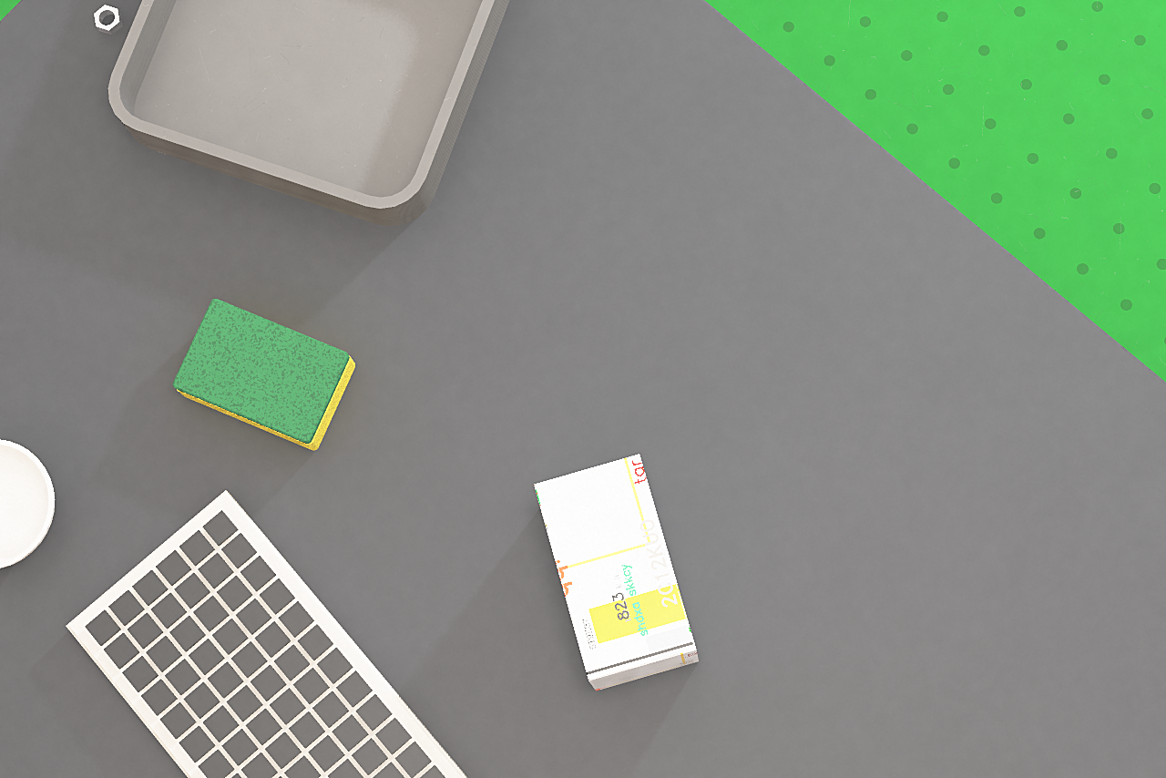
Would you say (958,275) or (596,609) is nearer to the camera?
(596,609)

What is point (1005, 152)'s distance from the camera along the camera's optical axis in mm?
2436

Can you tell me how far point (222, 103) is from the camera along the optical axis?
60.64 inches

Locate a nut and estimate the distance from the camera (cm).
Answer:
(105, 13), 155.8 cm

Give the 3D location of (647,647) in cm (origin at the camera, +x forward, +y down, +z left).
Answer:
(137.9, 15.2, -3.8)

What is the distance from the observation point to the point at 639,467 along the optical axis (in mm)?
1402

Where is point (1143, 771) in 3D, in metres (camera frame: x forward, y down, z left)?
(1.412, 0.230, -0.338)

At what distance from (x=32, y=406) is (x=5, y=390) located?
2.1cm

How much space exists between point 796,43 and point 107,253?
1126 millimetres

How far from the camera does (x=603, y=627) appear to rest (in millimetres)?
1383

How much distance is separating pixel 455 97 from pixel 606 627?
0.357m

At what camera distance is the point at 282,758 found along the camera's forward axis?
4.698 ft

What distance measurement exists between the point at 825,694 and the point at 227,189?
1.657ft

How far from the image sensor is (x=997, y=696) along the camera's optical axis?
1.427 m

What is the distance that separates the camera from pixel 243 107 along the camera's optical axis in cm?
153.9

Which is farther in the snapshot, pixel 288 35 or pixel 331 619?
pixel 288 35

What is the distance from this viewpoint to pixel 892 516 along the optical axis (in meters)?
1.455

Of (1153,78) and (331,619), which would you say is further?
(1153,78)
